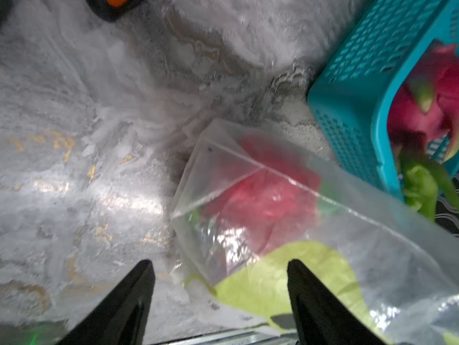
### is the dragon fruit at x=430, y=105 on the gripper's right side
yep

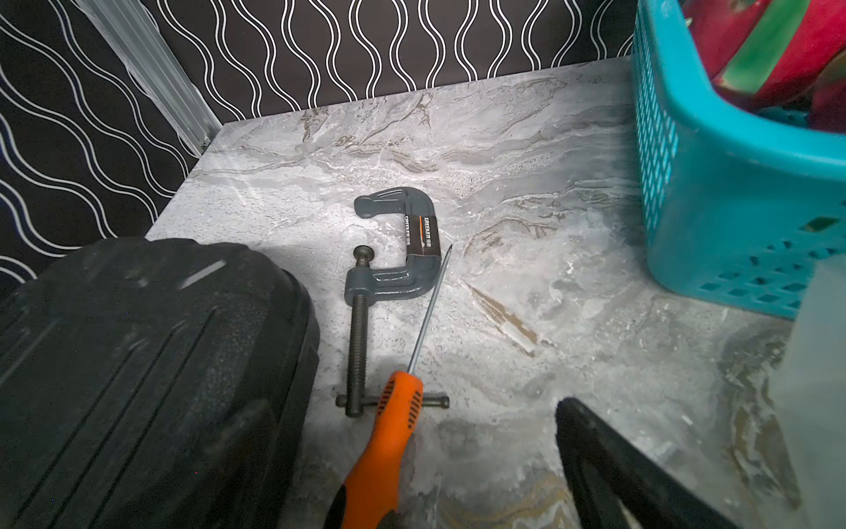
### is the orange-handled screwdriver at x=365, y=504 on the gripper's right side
nope

